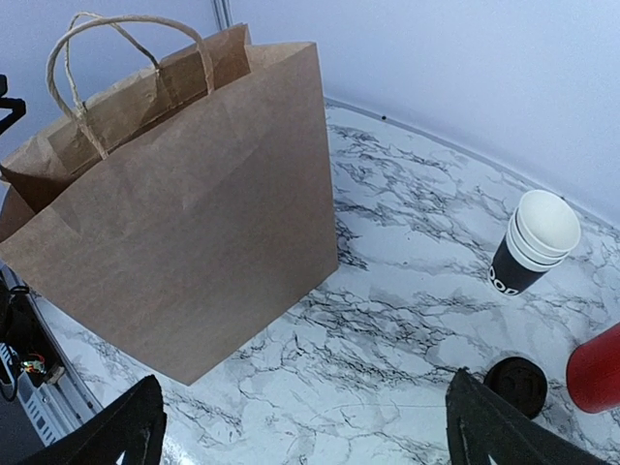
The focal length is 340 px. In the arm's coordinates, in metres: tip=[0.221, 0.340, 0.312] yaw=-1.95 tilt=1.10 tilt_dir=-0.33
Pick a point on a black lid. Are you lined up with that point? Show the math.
Black lid: at (515, 378)
Where the gripper would land if lowered straight down: (327, 433)
Offset right in the picture ≈ 0.231 m
Offset up in the picture ≈ 0.032 m
Picture right, in the arm's axes = (cos(yaw), sin(yaw)) = (cos(-1.95), sin(-1.95)) = (-0.370, -0.929)
Picture up, in the arm's axes = (-sin(yaw), cos(yaw)) = (0.929, -0.370)
Move = offset right * picture right + offset up * picture up = 0.231 * (-0.370, -0.929) + 0.032 * (0.929, -0.370) = (-0.056, -0.226) m
Target = tip + move = (0.221, 0.340) + (-0.056, -0.226) = (0.165, 0.114) m
Distance to move = sqrt((-0.056)^2 + (-0.226)^2) = 0.233 m
Lined up (within 0.02 m)? 0.233 >= 0.02, so no
